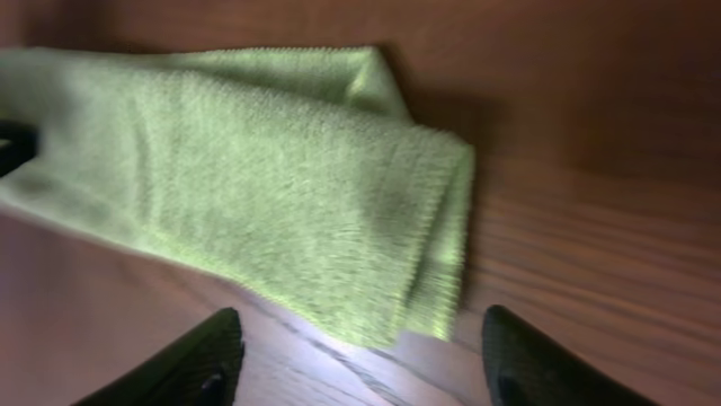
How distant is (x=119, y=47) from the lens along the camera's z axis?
0.20 meters

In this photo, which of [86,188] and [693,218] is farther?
[86,188]

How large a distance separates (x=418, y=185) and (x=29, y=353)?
13.92 inches

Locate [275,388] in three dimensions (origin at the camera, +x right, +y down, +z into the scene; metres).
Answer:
(-0.044, 0.101, 0.197)

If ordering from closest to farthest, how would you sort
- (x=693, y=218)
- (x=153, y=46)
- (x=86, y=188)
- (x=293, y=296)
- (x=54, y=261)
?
(x=693, y=218) → (x=293, y=296) → (x=153, y=46) → (x=86, y=188) → (x=54, y=261)

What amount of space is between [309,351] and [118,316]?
14.5 centimetres

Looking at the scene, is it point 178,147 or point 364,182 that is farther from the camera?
point 178,147

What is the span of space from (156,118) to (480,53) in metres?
0.16

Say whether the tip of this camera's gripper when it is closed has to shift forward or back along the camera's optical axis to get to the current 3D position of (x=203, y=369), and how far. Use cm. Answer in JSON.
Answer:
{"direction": "back", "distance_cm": 2.2}

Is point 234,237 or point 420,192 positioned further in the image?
point 234,237

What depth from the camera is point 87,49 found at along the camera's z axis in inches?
8.42

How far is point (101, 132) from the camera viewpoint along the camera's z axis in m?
0.20

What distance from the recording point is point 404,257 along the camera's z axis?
0.442 ft

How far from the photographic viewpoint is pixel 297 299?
0.529 ft

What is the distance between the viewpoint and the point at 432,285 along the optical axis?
14.1 cm

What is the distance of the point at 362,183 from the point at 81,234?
8.44 inches

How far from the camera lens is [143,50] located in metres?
0.20

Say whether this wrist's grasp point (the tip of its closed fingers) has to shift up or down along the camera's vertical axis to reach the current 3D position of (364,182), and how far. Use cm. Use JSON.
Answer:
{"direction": "up", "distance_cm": 4.2}

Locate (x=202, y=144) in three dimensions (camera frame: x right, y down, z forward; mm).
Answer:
(-74, -27, 174)

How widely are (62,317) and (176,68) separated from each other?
21.3cm

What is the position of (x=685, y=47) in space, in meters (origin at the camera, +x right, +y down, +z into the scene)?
(0.102, -0.047, 0.112)

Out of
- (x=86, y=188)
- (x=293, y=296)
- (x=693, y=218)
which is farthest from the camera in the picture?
(x=86, y=188)

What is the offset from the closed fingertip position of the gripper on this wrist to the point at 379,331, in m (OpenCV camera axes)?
(0.009, 0.017, 0.051)

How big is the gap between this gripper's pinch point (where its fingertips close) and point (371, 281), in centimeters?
4.8

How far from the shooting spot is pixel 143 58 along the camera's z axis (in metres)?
0.20

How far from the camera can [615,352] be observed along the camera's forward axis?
0.433 feet
